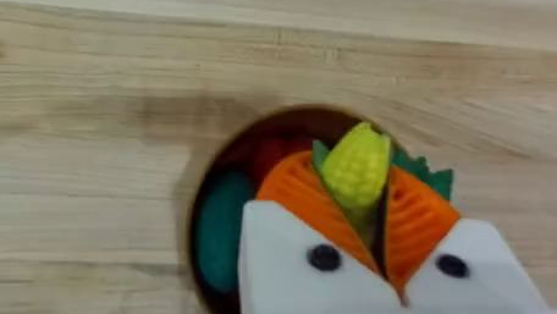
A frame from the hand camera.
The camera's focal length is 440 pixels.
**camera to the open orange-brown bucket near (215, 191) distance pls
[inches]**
9.1 in.

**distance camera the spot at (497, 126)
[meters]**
0.384 m.

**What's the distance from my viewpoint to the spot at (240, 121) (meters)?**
0.336 m.

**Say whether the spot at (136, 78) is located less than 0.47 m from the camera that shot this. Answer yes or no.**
Yes.

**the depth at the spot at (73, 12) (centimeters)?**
31.4 cm.

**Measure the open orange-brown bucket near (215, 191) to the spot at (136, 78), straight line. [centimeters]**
13.8 cm.

